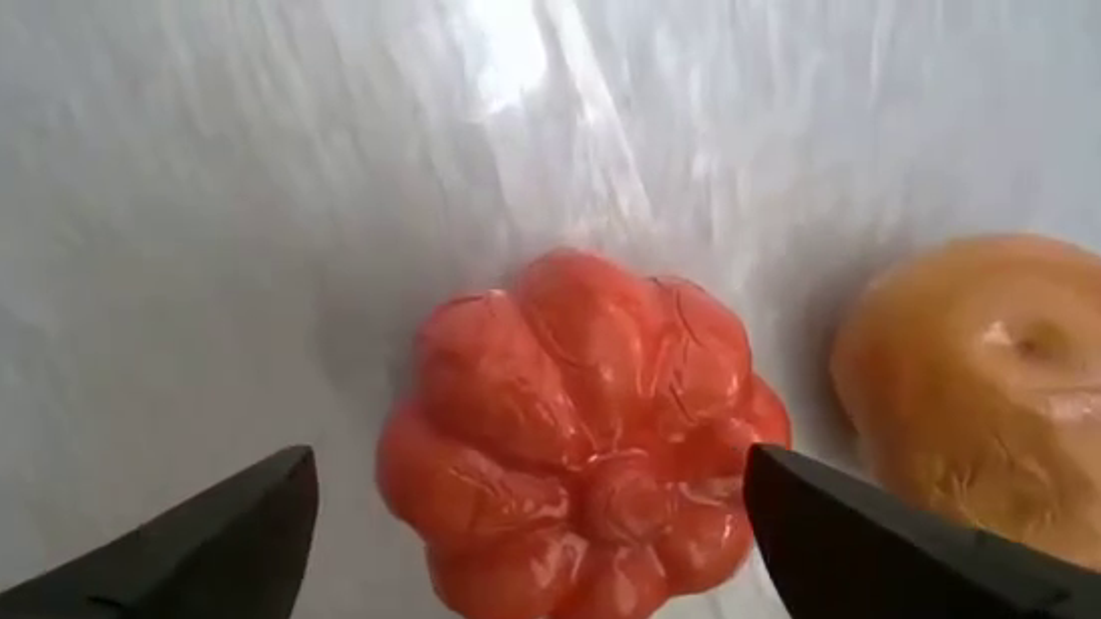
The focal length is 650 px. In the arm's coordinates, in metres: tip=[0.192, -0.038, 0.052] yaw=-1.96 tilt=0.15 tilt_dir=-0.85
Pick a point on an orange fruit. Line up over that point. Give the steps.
Orange fruit: pixel (987, 392)
Spot straight below the gripper: (522, 456)
Error right in the picture ≈ 0.097 m
Error up in the picture ≈ 0.008 m
Picture right, in the arm's axes = (cos(yaw), sin(yaw)) = (cos(-1.96), sin(-1.96)) = (-0.379, -0.925)
Picture up, in the arm's axes = (-sin(yaw), cos(yaw)) = (0.925, -0.379)
Move = error right * picture right + error up * picture up = 0.097 * (-0.379, -0.925) + 0.008 * (0.925, -0.379) = (-0.029, -0.093) m
Target = tip + move = (0.192, -0.038) + (-0.029, -0.093) = (0.163, -0.131) m
Length of the move = sqrt((-0.029)^2 + (-0.093)^2) = 0.097 m
Lined up already (within 0.02 m)? 0.097 >= 0.02, so no
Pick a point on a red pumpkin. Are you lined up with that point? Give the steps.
Red pumpkin: pixel (575, 443)
Spot straight below the gripper: (522, 456)
Error right in the picture ≈ 0.010 m
Error up in the picture ≈ 0.003 m
Picture right, in the arm's axes = (cos(yaw), sin(yaw)) = (cos(-1.96), sin(-1.96)) = (-0.379, -0.925)
Picture up, in the arm's axes = (-sin(yaw), cos(yaw)) = (0.925, -0.379)
Move = error right * picture right + error up * picture up = 0.010 * (-0.379, -0.925) + 0.003 * (0.925, -0.379) = (-0.001, -0.010) m
Target = tip + move = (0.192, -0.038) + (-0.001, -0.010) = (0.191, -0.048) m
Length of the move = sqrt((-0.001)^2 + (-0.010)^2) = 0.010 m
Lined up (within 0.02 m)? 0.010 < 0.02, so yes
